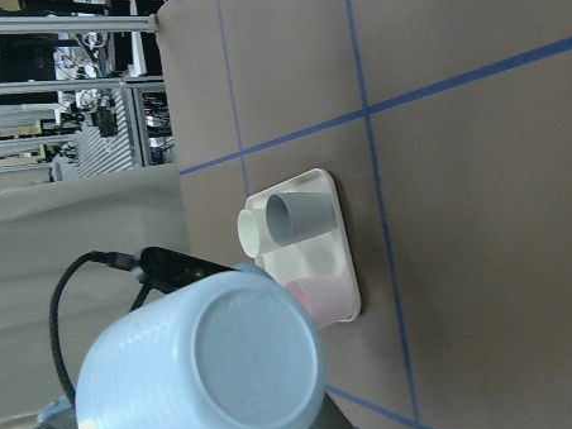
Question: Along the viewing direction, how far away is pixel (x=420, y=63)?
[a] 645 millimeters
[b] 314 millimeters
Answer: a

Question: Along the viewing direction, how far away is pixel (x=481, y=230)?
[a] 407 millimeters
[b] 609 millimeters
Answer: b

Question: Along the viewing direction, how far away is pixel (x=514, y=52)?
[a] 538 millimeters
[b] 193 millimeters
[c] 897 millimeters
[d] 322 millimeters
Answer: a

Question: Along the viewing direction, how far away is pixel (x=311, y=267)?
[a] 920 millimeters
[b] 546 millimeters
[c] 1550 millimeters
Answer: a

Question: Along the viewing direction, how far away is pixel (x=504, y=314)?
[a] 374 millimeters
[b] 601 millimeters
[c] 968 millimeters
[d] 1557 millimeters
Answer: b

